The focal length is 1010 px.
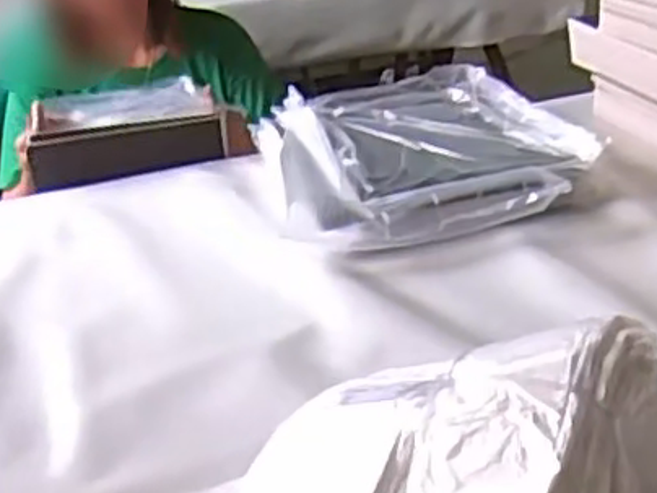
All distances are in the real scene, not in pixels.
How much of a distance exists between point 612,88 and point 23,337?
0.774m

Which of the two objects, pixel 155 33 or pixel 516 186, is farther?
pixel 155 33

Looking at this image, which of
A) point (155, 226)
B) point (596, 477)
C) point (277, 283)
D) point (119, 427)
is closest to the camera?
point (596, 477)

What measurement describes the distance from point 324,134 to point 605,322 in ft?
1.898

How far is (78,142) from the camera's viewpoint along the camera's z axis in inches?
51.18

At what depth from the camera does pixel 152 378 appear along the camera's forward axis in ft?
2.886

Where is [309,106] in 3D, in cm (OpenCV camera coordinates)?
(-2.3, -17.5, 126.2)

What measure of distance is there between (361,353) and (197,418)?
149 mm

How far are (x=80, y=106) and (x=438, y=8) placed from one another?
129.6 cm

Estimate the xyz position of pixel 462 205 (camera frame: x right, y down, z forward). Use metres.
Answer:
(0.132, -0.040, 0.987)

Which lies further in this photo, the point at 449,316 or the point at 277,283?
the point at 277,283

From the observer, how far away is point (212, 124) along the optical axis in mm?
1320

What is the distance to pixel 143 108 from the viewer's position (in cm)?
141.2

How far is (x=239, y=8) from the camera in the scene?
2.512m

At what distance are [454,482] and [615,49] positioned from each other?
31.95 inches

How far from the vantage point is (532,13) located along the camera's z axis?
103.71 inches

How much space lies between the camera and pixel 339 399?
69.0 centimetres

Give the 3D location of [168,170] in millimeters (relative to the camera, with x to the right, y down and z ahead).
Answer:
(-207, -99, 1322)

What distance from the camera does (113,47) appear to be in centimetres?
160.0

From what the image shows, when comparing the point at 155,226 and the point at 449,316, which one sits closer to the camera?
the point at 449,316

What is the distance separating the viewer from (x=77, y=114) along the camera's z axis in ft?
4.579

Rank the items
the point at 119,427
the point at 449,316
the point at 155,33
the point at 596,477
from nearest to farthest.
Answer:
the point at 596,477 → the point at 119,427 → the point at 449,316 → the point at 155,33

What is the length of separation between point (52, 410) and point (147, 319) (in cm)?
15.5
